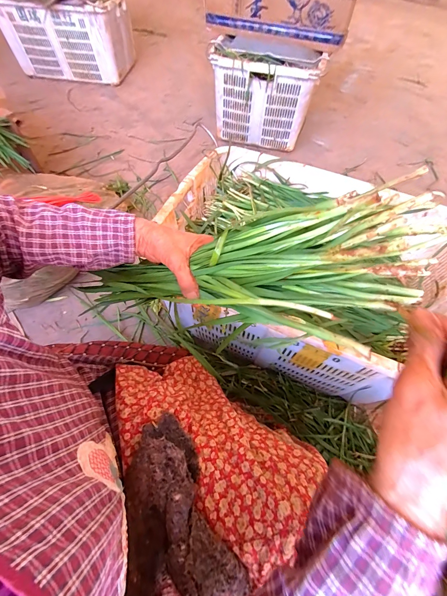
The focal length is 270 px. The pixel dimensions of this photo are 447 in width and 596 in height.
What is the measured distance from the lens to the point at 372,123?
170.4 cm

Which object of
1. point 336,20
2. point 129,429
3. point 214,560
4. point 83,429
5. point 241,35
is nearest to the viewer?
point 83,429

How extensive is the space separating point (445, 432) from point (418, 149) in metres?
2.021

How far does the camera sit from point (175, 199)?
650 millimetres

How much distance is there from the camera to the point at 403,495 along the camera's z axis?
0.152 metres

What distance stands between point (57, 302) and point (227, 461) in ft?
2.748

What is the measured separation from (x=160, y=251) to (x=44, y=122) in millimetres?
1841

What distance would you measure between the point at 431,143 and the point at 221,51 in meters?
1.401

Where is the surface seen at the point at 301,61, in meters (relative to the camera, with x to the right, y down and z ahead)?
(0.316, -0.961, 1.111)

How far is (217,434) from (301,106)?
4.470 ft

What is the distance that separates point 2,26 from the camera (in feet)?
5.682

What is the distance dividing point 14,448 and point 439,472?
0.824 ft

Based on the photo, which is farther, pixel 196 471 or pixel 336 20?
pixel 336 20

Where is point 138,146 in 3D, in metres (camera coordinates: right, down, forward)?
(-0.442, -0.792, 1.422)

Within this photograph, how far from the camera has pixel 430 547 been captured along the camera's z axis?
141 millimetres

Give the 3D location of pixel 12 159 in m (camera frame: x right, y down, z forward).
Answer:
(-0.753, -0.495, 0.974)

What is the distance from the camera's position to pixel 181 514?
28.2 cm

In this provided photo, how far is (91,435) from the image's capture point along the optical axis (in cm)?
25.1

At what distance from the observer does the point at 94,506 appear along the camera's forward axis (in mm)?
182

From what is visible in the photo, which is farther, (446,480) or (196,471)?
(196,471)

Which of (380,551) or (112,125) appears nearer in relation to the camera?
(380,551)

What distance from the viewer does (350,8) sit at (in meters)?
1.063

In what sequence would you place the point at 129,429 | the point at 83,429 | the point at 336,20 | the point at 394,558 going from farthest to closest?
the point at 336,20 → the point at 129,429 → the point at 83,429 → the point at 394,558
